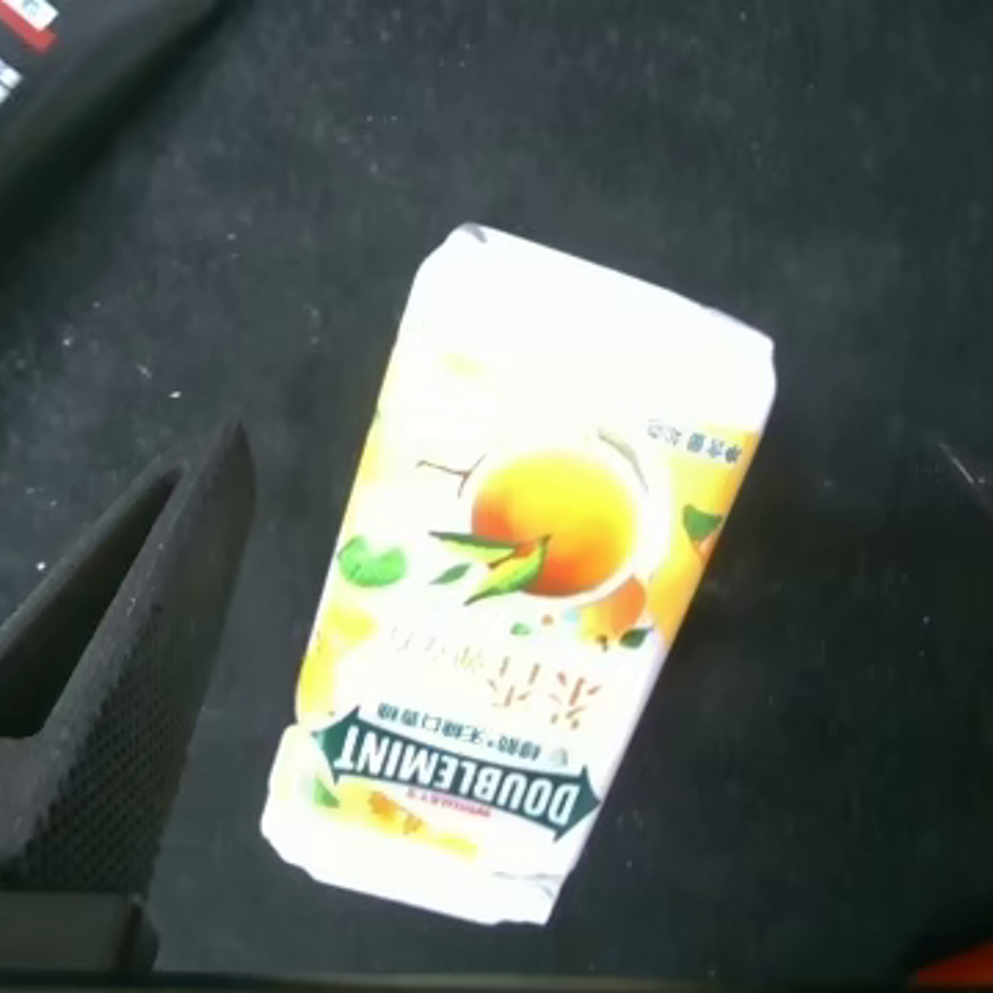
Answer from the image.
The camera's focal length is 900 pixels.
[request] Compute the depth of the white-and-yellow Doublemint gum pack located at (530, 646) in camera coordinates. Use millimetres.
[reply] 104mm
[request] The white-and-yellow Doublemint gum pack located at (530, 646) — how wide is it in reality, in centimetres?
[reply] 4.0cm
